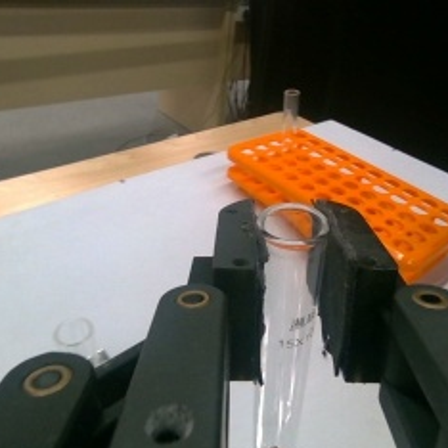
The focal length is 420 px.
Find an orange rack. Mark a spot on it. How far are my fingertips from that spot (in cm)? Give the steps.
Where the fingertips would meet: pixel (280, 253), depth ≈ 11.2 cm
Orange rack: pixel (290, 167), depth ≈ 44.6 cm
Forward = object depth − fingertip depth = 44.6 − 11.2 = 33.4 cm
Right of the fingertips ≈ 4.2 cm
Down from the fingertips ≈ -7.2 cm
Distance = √(forward² + right² + down²) = √(33.4² + 4.2² + (-7.2)²) = 34.4 cm
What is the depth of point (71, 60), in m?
1.464
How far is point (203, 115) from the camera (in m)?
2.013
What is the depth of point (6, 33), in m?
1.297
